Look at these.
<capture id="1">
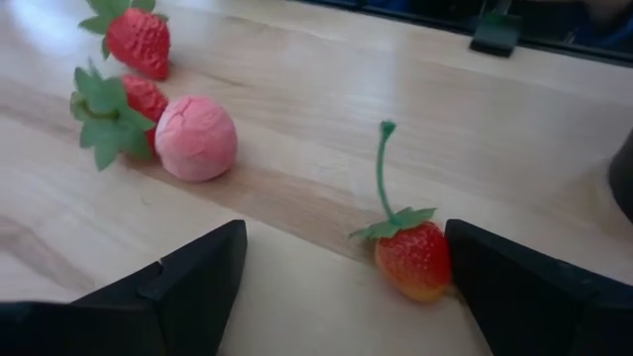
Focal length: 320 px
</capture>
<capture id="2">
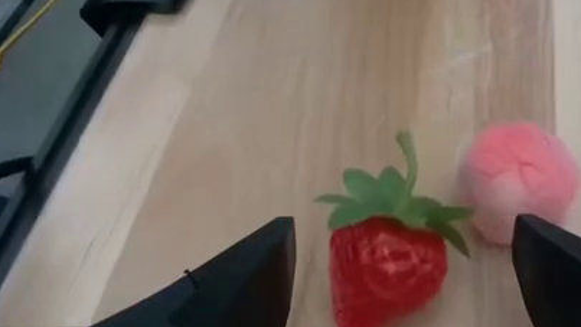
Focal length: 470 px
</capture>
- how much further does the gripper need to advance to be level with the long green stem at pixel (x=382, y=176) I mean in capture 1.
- 3.3 centimetres
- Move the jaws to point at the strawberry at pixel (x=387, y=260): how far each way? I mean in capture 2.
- Left 0.3 centimetres, then down 1.1 centimetres
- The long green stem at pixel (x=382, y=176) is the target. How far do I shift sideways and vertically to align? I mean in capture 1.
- Right 1.7 centimetres, then up 1.1 centimetres
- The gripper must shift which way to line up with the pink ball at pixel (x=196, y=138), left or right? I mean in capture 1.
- Left
